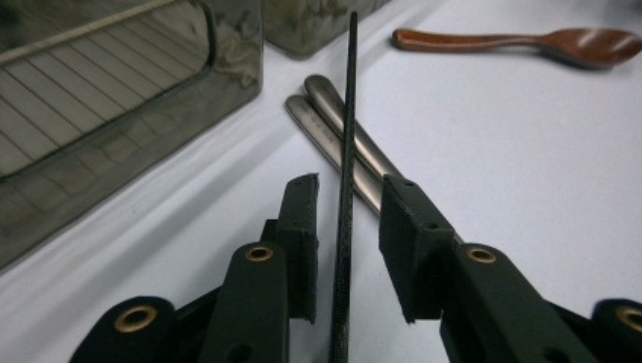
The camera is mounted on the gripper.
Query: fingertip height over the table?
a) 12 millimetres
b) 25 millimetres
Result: b
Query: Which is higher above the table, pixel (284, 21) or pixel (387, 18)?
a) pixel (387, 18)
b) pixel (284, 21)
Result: b
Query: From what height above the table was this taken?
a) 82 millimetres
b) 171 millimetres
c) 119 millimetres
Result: c
